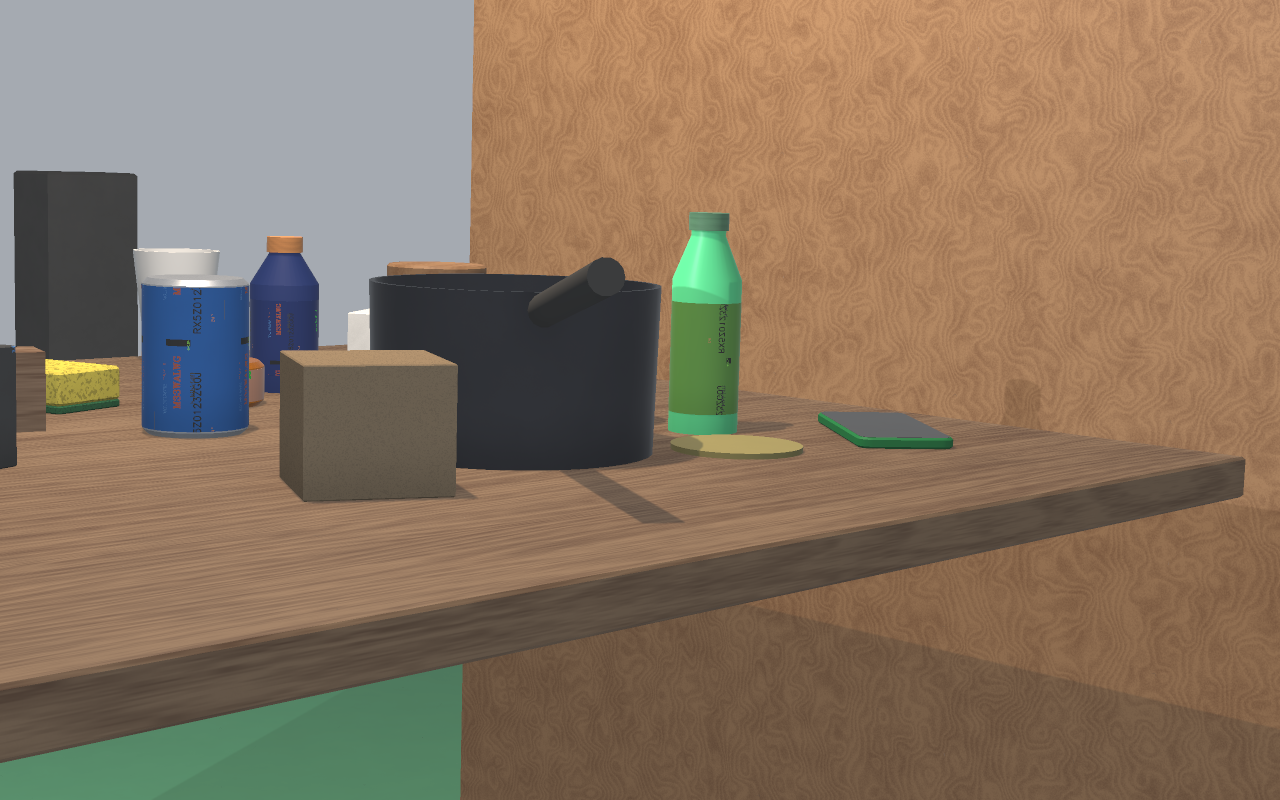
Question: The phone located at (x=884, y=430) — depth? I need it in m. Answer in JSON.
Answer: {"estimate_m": 1.42}

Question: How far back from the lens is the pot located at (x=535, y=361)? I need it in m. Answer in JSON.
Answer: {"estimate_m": 1.22}

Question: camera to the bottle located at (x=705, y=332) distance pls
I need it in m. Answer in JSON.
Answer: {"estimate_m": 1.41}

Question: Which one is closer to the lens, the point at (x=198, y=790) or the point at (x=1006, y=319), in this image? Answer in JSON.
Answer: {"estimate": "point at (x=1006, y=319)"}

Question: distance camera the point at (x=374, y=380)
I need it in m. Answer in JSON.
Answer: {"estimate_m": 1.10}

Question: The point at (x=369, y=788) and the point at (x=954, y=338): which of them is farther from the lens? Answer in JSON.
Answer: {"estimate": "point at (x=369, y=788)"}

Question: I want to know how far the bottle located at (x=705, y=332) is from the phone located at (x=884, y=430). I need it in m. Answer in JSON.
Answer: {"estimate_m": 0.15}

